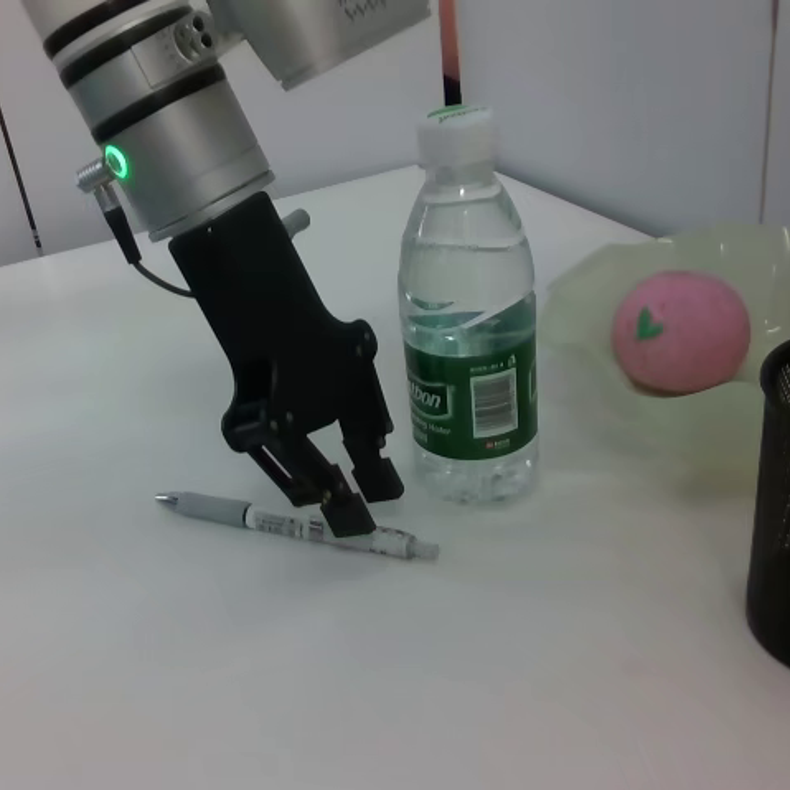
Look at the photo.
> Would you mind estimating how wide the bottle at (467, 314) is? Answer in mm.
57 mm
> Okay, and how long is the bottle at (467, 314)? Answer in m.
0.177 m
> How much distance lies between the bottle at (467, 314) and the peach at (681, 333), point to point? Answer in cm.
14.8 cm
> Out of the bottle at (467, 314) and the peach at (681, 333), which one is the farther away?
the peach
